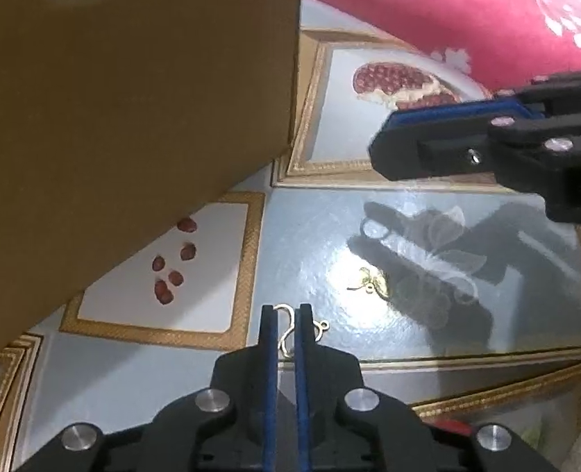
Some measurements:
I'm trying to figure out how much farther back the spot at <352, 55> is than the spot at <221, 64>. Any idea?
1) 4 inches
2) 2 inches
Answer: 1) 4 inches
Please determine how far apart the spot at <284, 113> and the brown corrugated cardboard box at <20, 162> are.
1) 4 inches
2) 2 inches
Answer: 1) 4 inches
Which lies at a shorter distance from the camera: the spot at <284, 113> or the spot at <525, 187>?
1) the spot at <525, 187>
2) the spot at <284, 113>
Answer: 1) the spot at <525, 187>
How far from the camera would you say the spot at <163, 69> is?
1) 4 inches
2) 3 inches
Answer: 1) 4 inches
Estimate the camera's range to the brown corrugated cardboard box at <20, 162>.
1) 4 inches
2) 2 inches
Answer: 1) 4 inches
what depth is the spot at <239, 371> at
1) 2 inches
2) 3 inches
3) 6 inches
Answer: 2) 3 inches
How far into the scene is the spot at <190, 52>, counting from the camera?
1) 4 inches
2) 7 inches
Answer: 1) 4 inches
